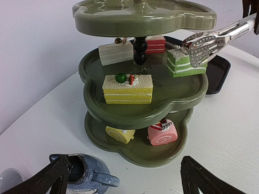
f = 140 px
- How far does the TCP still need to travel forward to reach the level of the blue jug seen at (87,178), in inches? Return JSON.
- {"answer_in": 1.8}
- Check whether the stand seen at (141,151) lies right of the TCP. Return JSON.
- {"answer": true}
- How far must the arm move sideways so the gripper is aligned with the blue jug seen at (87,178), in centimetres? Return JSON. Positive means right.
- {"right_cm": -5.8}
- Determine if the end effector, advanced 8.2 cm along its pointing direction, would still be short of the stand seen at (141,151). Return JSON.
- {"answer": true}
